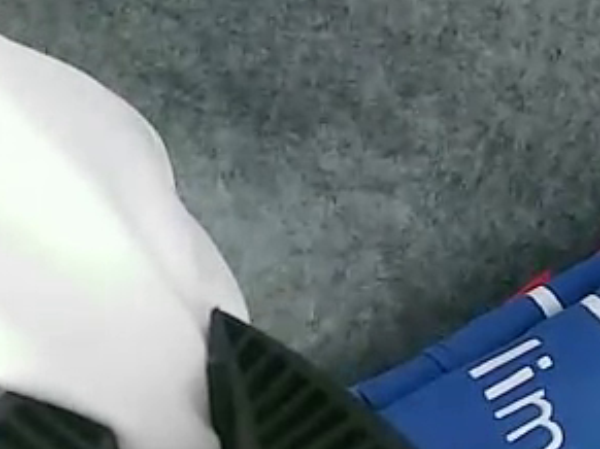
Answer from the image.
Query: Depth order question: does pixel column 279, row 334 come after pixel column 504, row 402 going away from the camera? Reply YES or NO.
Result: YES
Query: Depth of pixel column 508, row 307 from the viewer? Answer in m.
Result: 0.247 m
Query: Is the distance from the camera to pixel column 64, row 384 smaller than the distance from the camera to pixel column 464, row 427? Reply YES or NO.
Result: YES
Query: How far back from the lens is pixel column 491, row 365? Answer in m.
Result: 0.229 m
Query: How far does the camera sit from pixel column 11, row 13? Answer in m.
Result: 0.241 m
